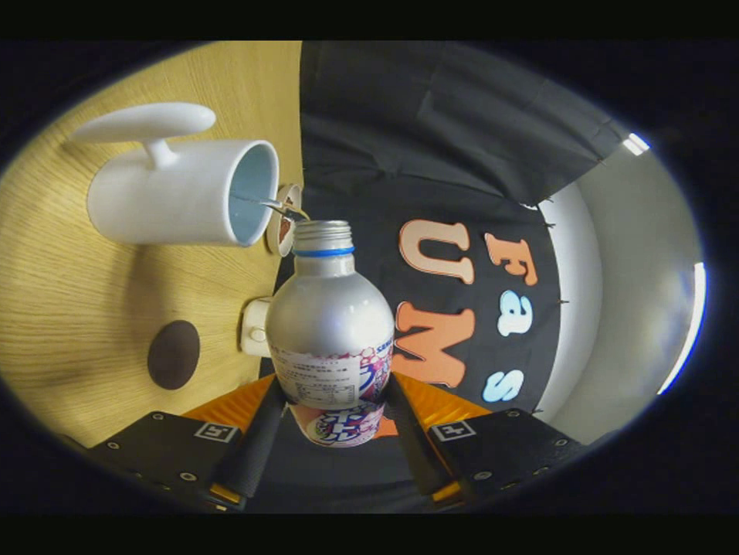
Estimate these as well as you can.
Where in the image do you see the silver bottle, and how far from the camera (in cm)?
[329, 316], 10.0 cm
I'd like the distance from the camera to the dark brown round coaster at [173, 353].
Roughly 22.0 cm.
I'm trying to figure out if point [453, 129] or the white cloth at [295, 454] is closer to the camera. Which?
I can't spot any white cloth.
Locate a white cup and estimate the distance from the camera (cm).
[175, 197], 8.9 cm
